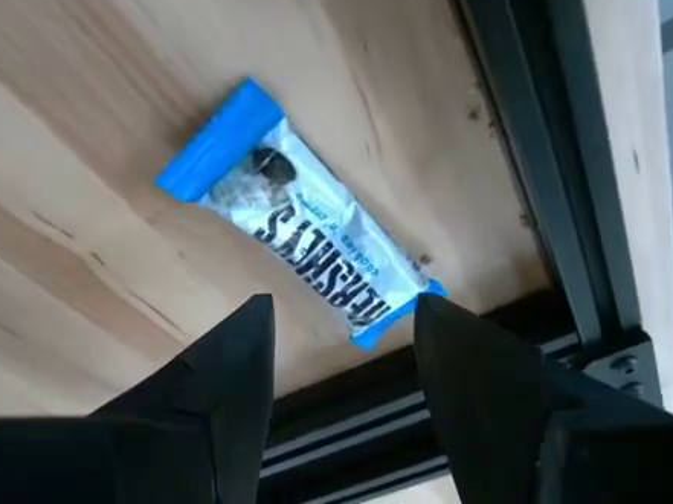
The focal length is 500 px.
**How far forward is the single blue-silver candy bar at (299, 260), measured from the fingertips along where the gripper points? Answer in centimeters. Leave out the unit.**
3.0

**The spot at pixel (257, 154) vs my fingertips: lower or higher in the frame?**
higher

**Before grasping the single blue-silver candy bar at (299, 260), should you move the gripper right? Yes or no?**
no

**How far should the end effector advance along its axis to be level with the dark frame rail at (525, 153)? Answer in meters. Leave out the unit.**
0.021

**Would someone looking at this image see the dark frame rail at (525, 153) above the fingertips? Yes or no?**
yes

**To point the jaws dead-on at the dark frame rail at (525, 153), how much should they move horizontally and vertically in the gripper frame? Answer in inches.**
right 1.7, up 1.2

